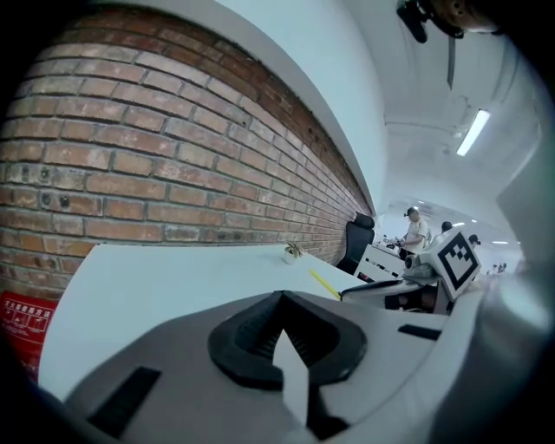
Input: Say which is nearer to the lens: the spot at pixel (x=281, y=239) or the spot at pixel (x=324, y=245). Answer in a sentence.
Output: That's the spot at pixel (x=281, y=239).
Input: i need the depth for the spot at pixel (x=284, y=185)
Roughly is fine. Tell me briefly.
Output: Close to 58 centimeters.
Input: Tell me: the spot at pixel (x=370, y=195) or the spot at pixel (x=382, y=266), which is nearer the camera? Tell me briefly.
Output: Looks like the spot at pixel (x=382, y=266).
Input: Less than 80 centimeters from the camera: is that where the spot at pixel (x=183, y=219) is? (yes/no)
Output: Yes
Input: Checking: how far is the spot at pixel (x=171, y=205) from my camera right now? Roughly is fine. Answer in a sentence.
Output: It's roughly 30 centimeters from the lens.
